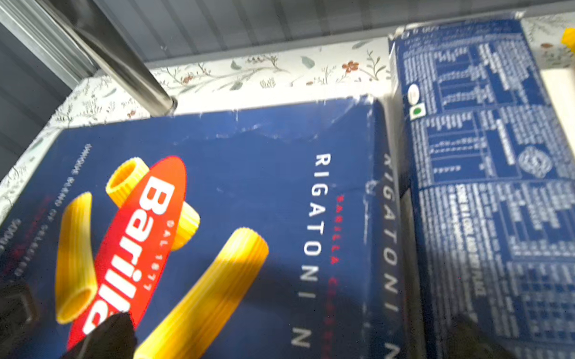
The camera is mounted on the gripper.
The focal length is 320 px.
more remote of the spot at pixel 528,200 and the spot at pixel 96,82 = spot at pixel 96,82
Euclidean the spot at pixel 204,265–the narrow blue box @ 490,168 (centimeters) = 12.7
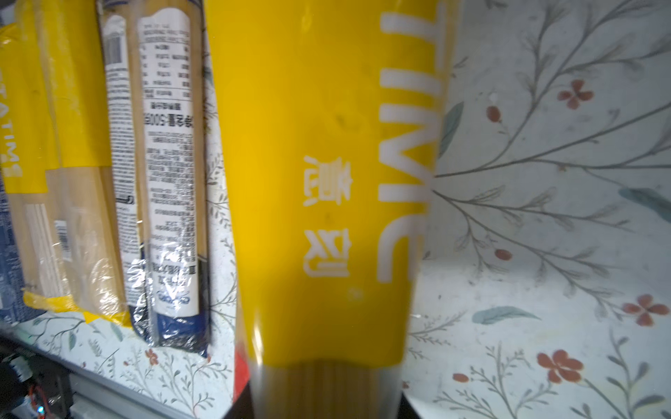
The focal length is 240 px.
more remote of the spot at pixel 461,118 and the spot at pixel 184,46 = spot at pixel 184,46
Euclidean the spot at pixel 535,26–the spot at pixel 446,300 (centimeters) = 14.1
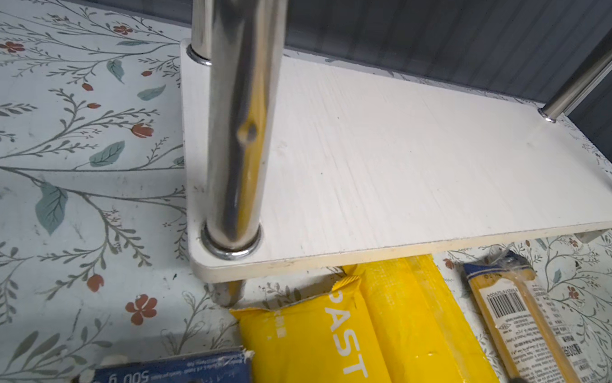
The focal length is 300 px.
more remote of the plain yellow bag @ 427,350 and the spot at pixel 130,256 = spot at pixel 130,256
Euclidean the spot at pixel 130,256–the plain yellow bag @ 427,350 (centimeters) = 20.5
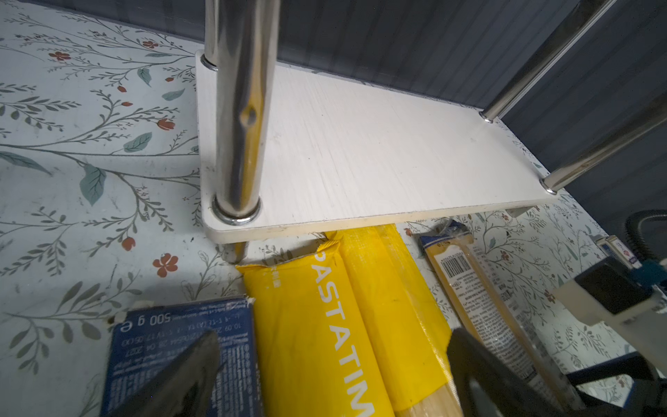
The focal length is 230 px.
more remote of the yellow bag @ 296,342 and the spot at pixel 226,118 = yellow bag @ 296,342
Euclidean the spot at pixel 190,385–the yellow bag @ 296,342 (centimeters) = 8.9
